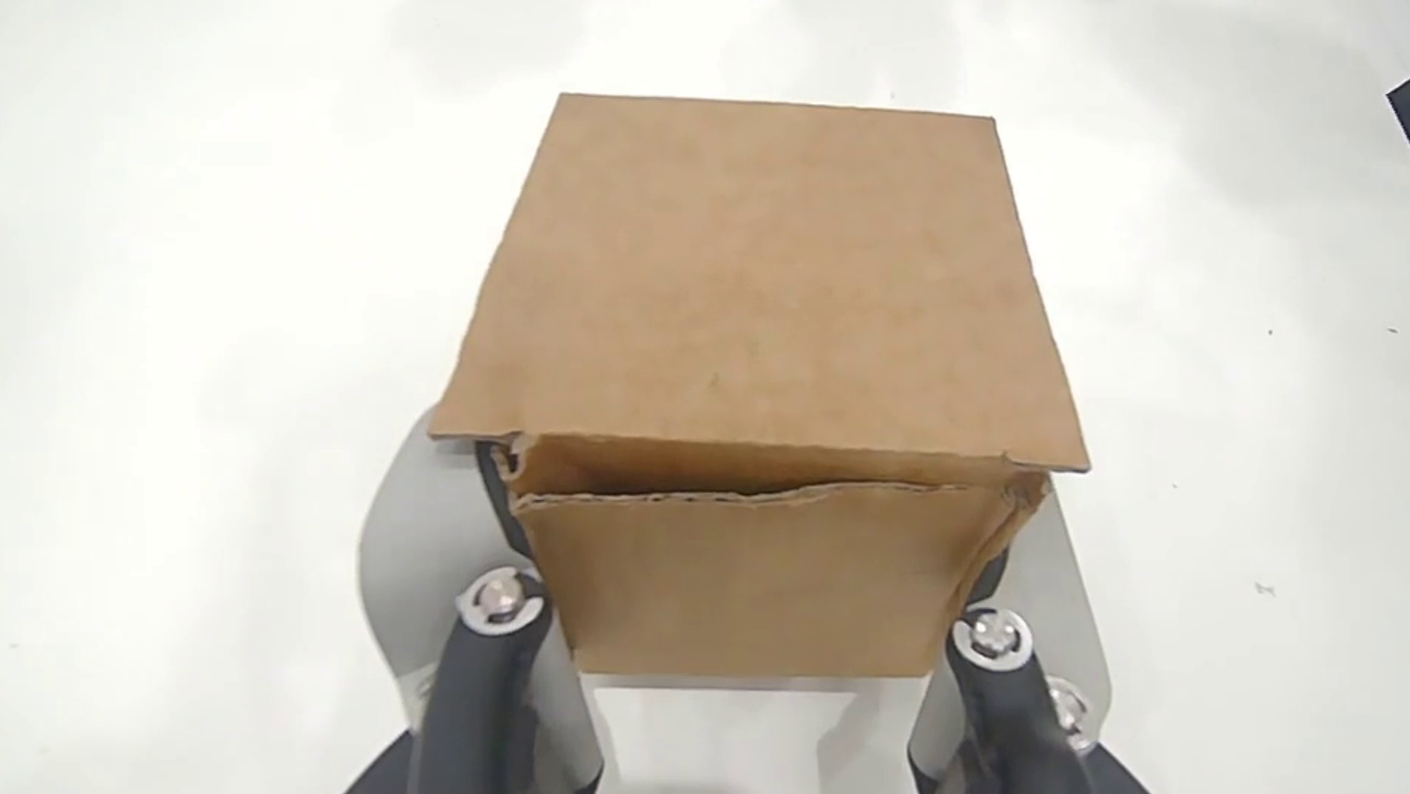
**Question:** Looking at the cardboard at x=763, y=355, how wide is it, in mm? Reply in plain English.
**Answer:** The real-world width of the cardboard at x=763, y=355 is close to 86 mm.

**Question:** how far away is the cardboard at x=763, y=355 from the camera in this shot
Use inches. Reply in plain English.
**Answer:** In camera coordinates, the cardboard at x=763, y=355 has a depth of 4.0 in.

